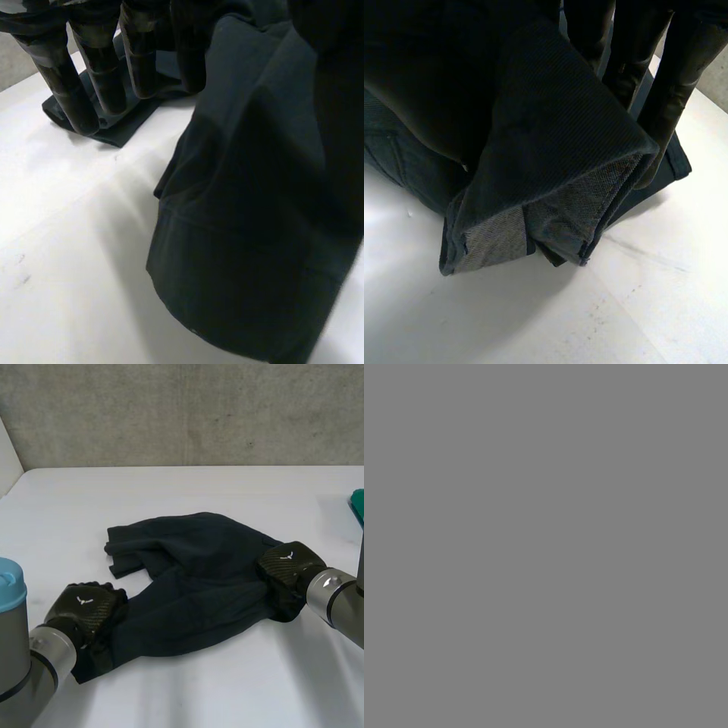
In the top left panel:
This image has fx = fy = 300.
Is the camera more than 10 centimeters away from the spot at pixel (48, 227)?
yep
What is the true 3D distance from the spot at pixel (154, 326) to the spot at pixel (30, 198)?
around 18.2 centimeters
How far into the scene is the spot at pixel (38, 242), counting from the camera?
around 23.6 centimeters
is the spot at pixel (30, 198) more distant from the lens than the spot at pixel (3, 303)
yep
From the camera's point of view, which is nearer: the spot at pixel (45, 250) or the spot at pixel (154, 326)?
the spot at pixel (154, 326)
